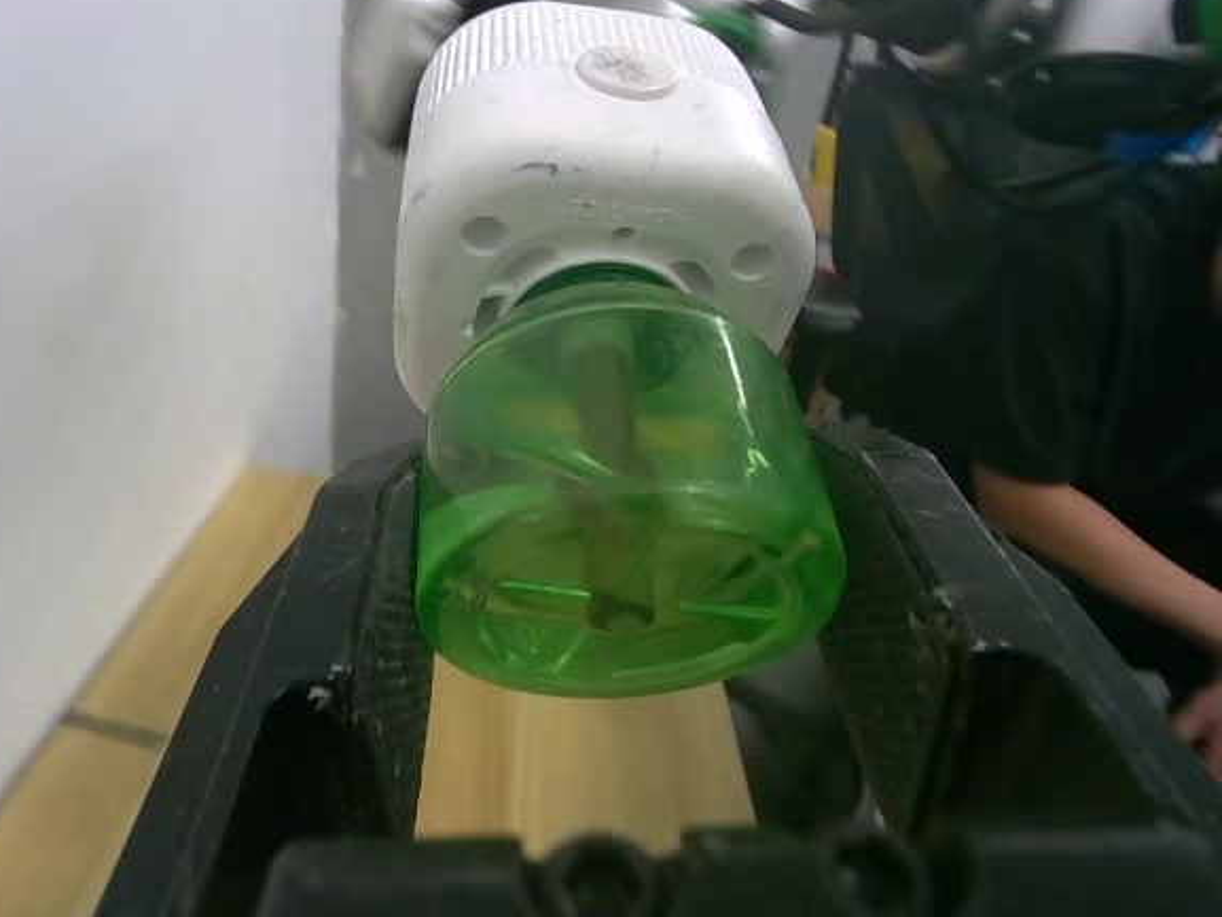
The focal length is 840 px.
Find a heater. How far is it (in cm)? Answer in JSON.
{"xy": [596, 178], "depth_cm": 9.7}
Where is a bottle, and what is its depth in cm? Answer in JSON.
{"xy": [619, 515], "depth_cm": 7.5}
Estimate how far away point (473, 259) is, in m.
0.102
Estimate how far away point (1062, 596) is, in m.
0.066
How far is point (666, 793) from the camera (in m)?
0.383
